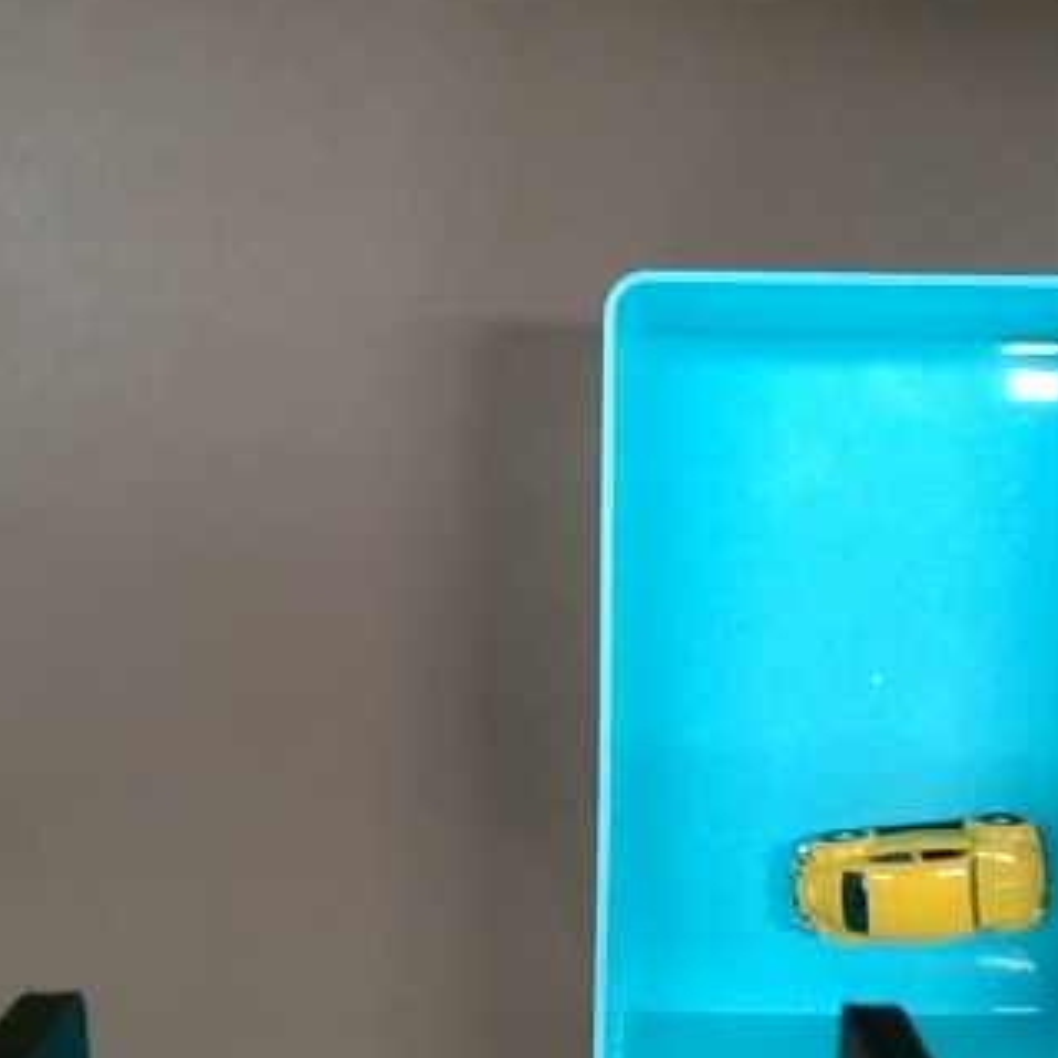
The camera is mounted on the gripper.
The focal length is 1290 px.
The car at (920, 880) measures 49 millimetres across.
The longest visible dimension of the car at (920, 880) is 105 millimetres.
The distance from the bare table at (21, 429) to the bin at (940, 306) is 384 millimetres.
The z-distance from the camera to the car at (920, 880) is 534 millimetres.
Of the bare table at (21, 429) and the bin at (940, 306), the one sitting further away is the bare table.
